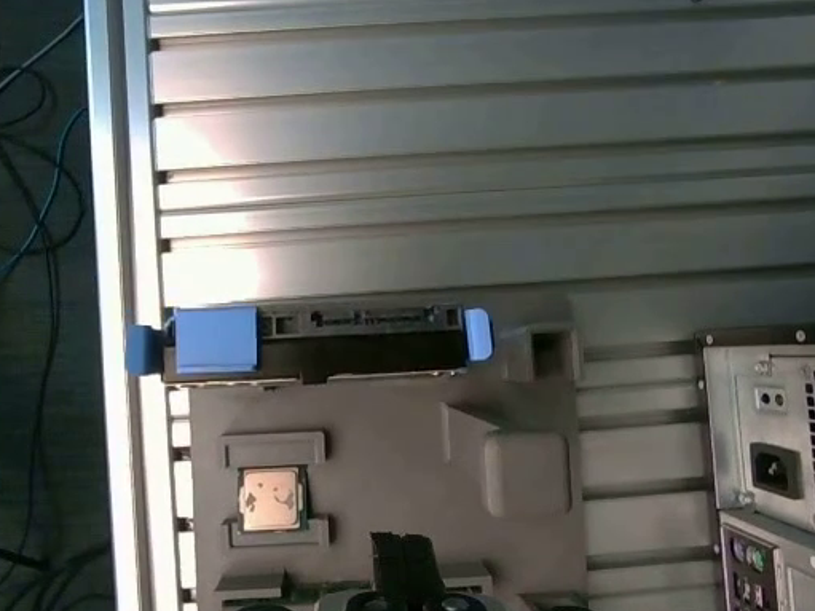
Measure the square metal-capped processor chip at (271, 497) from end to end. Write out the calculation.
Real size ≈ 3.3 cm
Edges: (271, 468), (271, 530)
Size in pixels = 530 − 468 = 62 px
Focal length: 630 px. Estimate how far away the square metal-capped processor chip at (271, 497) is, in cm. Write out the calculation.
Depth = focal length × real size ÷ size in pixels = 630 × 3.3 ÷ 62 = 33.5 cm
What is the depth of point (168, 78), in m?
0.369
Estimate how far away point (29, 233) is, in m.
1.181
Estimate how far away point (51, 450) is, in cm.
116.7
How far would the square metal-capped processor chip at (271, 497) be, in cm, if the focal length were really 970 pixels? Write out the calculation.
Depth = focal length × real size ÷ size in pixels = 970 × 3.3 ÷ 62 = 51.6 cm
